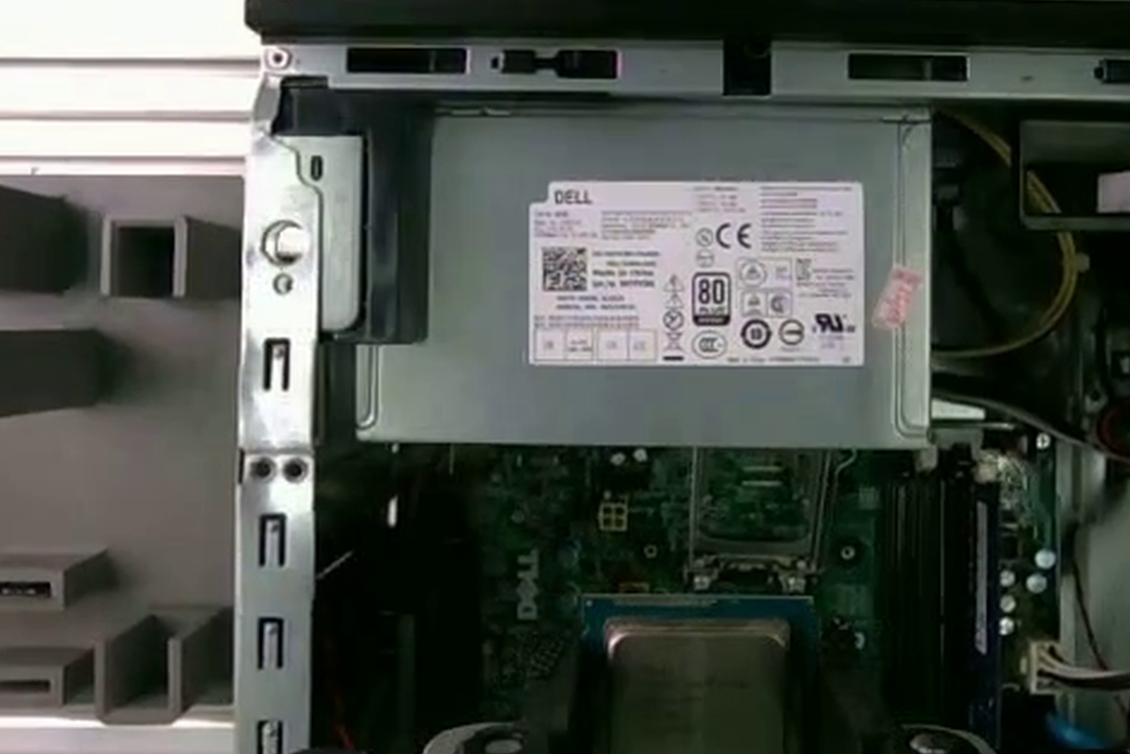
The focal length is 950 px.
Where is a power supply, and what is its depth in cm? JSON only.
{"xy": [645, 290], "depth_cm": 22.0}
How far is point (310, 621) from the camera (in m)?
0.20
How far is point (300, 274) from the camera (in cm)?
20.6
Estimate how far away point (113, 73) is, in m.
0.38
